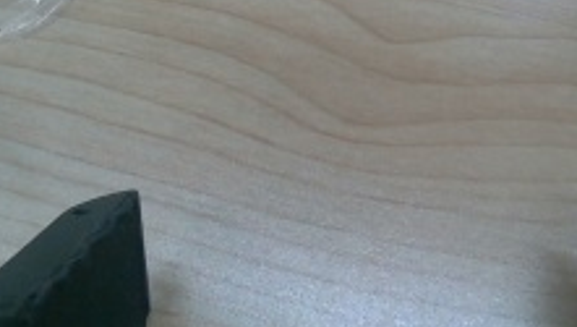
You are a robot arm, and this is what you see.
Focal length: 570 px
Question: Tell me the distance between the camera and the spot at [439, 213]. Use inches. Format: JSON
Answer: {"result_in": 4.4}

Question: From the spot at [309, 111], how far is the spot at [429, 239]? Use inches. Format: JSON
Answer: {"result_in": 1.5}

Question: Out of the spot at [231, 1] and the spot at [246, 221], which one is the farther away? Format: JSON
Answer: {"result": "spot at [231, 1]"}

